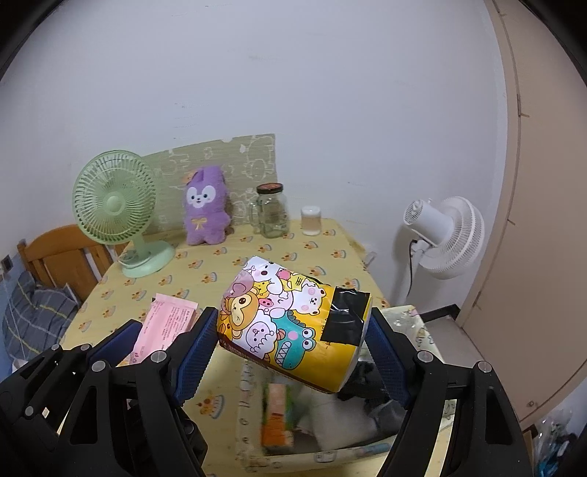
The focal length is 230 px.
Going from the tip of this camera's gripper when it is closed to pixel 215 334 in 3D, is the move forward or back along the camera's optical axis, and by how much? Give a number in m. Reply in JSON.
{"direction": "back", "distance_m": 0.025}

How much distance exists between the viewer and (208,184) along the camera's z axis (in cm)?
58.4

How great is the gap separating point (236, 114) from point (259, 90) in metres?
0.098

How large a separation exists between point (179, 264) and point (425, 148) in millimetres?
870

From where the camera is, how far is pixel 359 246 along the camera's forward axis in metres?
0.788

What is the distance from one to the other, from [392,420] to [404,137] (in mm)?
771

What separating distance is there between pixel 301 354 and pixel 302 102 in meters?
0.663

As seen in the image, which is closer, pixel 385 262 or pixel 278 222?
pixel 278 222

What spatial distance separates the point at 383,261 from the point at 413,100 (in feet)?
2.076

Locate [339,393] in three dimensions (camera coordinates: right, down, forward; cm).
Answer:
(4.9, 14.7, 19.7)

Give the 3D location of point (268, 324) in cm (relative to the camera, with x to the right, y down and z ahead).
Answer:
(-1.1, 3.4, 10.1)

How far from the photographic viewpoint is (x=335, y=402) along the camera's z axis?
0.191m

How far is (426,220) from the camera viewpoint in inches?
22.84

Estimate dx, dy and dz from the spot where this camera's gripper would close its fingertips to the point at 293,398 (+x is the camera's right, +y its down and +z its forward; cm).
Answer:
(0.1, 12.1, 7.8)

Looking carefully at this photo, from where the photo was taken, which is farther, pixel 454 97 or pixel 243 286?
pixel 454 97

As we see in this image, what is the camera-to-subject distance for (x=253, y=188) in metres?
0.669

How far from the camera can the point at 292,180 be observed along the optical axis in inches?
26.43

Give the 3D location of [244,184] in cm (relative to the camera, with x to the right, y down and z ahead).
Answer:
(-14.5, -20.5, 66.0)

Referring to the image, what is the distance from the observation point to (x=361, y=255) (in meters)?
0.795

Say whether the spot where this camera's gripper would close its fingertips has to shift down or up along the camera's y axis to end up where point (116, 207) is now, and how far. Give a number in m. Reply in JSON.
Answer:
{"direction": "up", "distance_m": 0.128}

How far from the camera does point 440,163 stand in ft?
2.211

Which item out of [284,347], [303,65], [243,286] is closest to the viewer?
[284,347]

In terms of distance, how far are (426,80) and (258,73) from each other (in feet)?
1.870

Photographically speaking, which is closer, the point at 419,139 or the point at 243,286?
the point at 243,286

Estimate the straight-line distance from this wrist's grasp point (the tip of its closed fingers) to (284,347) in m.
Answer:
0.036

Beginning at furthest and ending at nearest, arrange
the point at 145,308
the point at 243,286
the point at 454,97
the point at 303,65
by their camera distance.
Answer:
the point at 454,97
the point at 303,65
the point at 145,308
the point at 243,286

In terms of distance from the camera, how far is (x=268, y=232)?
0.622 metres
